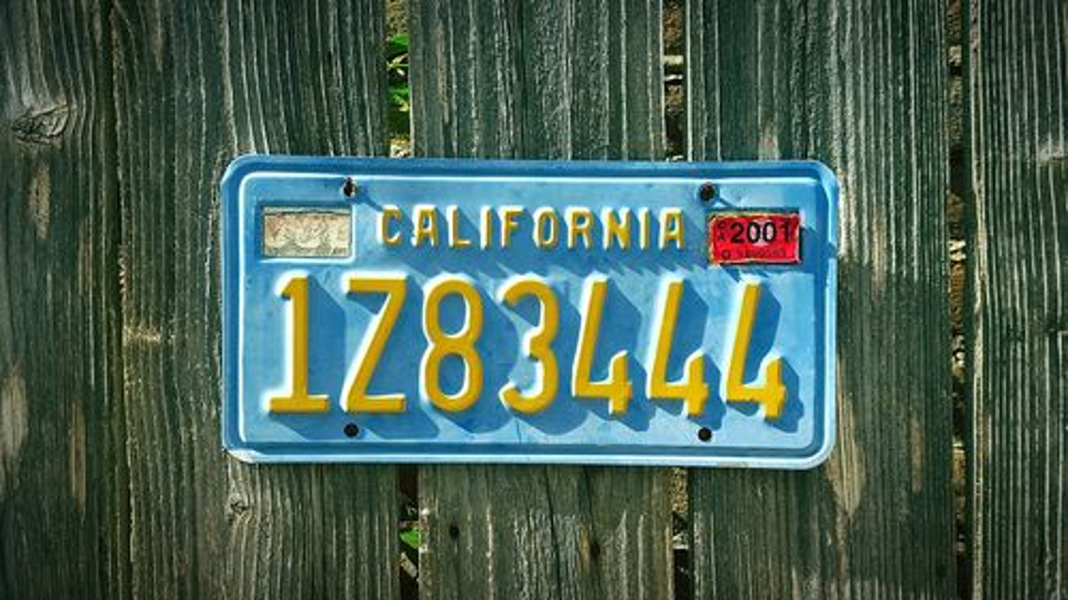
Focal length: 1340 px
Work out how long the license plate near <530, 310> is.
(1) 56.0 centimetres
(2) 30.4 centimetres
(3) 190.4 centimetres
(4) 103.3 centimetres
2
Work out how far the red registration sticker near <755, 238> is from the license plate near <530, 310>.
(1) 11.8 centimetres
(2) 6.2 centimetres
1
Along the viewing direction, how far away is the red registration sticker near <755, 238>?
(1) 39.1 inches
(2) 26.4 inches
2
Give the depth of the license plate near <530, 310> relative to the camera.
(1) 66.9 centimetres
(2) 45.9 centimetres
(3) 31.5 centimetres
1
